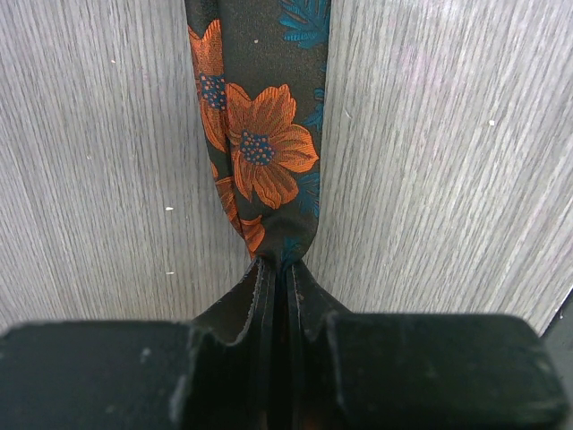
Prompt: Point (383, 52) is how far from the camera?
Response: approx. 110 millimeters

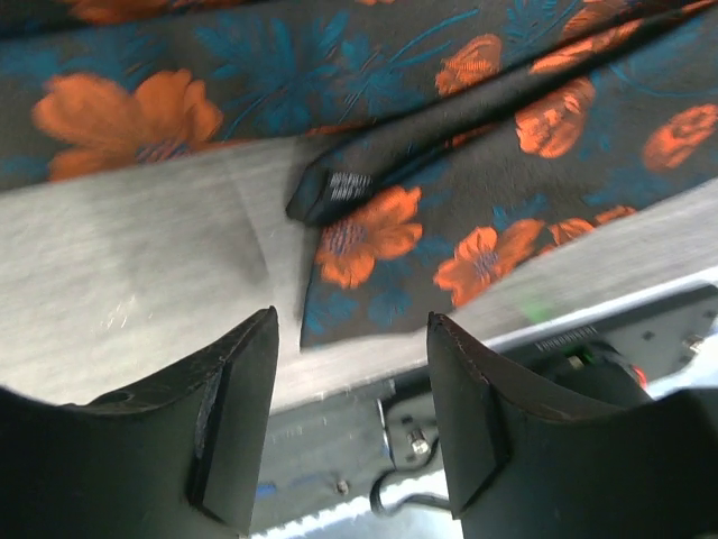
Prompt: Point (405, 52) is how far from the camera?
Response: approx. 119 millimeters

